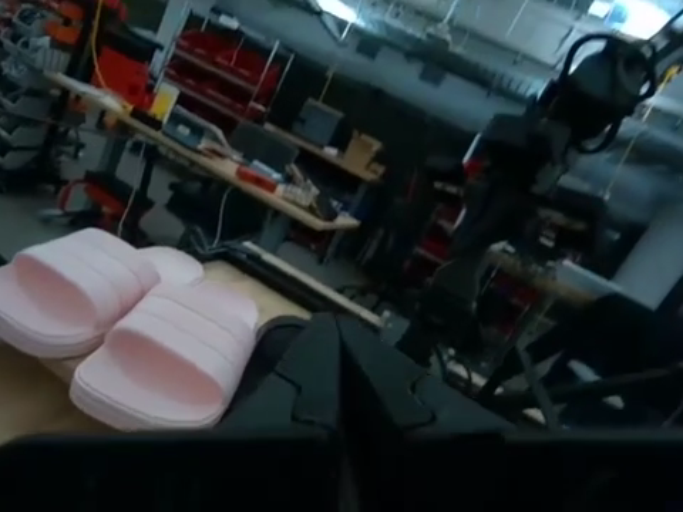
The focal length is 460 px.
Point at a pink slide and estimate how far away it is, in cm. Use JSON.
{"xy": [155, 381], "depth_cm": 31.0}
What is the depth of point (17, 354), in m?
0.381
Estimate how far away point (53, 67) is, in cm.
277.2
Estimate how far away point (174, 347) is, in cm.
32.0
